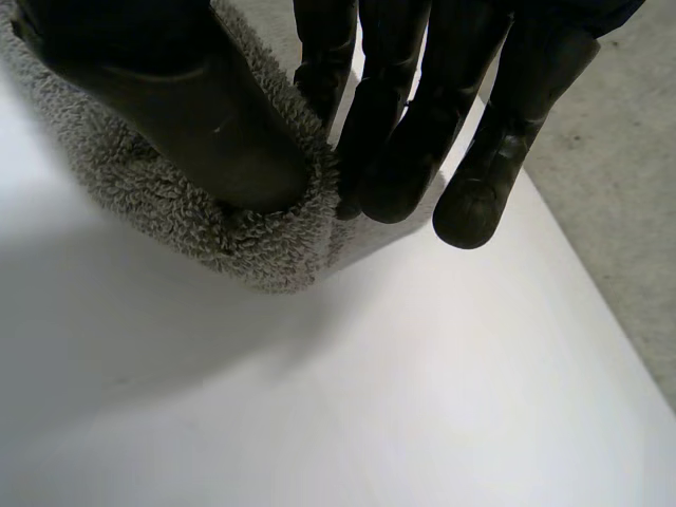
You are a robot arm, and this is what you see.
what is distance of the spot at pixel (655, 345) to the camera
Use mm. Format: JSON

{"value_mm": 548}

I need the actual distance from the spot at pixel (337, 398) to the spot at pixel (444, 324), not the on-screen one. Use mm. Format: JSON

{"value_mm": 102}

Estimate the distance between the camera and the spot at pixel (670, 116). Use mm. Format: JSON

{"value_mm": 498}

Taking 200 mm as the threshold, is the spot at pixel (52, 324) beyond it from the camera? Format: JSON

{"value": false}

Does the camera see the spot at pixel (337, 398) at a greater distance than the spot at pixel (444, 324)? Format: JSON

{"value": false}

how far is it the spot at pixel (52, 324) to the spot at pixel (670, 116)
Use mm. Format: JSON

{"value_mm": 644}

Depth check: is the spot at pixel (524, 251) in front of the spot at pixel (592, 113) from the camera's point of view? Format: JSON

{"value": true}

